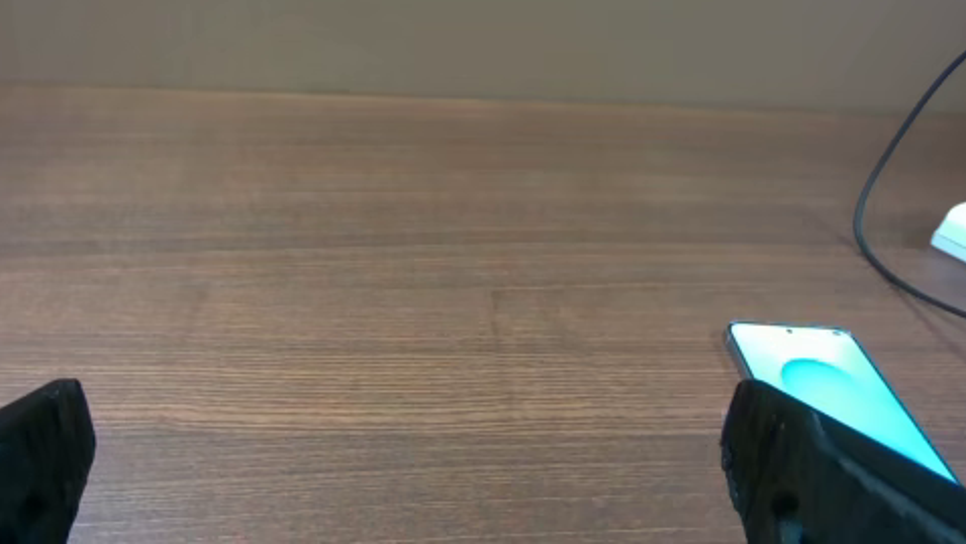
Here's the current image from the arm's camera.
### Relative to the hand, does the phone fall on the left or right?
Right

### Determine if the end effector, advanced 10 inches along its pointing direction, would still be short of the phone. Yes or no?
No

